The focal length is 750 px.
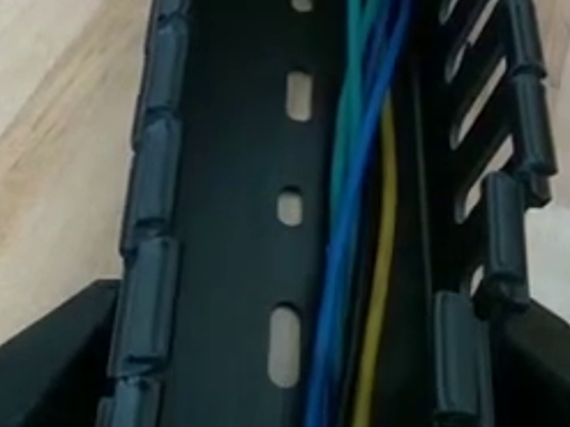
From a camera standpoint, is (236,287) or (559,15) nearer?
(236,287)

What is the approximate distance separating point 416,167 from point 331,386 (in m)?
0.041

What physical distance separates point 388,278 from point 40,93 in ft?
0.232

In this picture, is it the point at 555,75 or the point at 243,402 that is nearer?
the point at 243,402

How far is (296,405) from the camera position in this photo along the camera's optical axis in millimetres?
110

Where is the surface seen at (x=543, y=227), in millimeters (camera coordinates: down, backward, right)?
(2, -134, 44)

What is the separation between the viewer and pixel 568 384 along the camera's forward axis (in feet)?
0.251

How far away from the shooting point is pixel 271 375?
110 mm

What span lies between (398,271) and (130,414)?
0.056 meters

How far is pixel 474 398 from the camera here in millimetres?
93

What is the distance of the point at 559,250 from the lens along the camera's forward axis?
0.132 meters

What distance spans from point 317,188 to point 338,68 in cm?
2.5

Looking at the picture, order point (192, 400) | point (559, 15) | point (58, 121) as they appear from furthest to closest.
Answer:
point (559, 15) > point (58, 121) > point (192, 400)

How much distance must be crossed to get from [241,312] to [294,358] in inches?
0.41

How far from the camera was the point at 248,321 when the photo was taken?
4.41 inches

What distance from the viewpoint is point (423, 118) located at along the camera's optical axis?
0.132 m

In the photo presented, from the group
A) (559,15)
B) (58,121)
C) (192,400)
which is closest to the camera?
(192,400)

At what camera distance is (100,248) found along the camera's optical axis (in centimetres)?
12.2

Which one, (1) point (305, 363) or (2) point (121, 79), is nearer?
(1) point (305, 363)

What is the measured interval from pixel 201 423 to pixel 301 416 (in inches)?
0.58

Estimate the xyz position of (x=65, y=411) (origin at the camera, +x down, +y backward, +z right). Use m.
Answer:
(0.020, -0.075, -0.022)

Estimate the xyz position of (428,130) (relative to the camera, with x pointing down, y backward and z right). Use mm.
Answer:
(-14, -131, 24)

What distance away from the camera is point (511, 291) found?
3.76 inches
